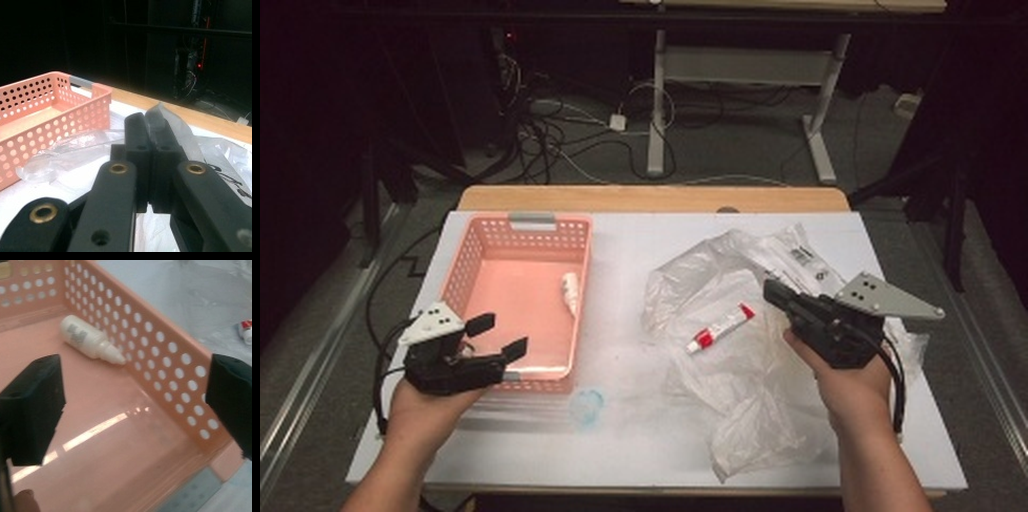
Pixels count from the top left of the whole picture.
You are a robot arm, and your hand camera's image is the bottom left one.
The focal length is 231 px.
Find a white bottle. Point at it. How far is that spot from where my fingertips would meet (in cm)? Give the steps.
Where the fingertips would meet: at (134, 375), depth ≈ 10.8 cm
White bottle: at (90, 338), depth ≈ 23.8 cm
Ahead = object depth - fingertip depth = 23.8 - 10.8 = 13.0 cm
Right of the fingertips ≈ -3.9 cm
Down from the fingertips ≈ -4.3 cm
Distance = sqrt(ahead^2 + right^2 + down^2) = sqrt(13.0^2 + (-3.9)^2 + (-4.3)^2) = 14.2 cm
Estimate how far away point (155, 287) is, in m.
0.380
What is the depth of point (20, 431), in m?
0.075
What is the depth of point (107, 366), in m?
0.252
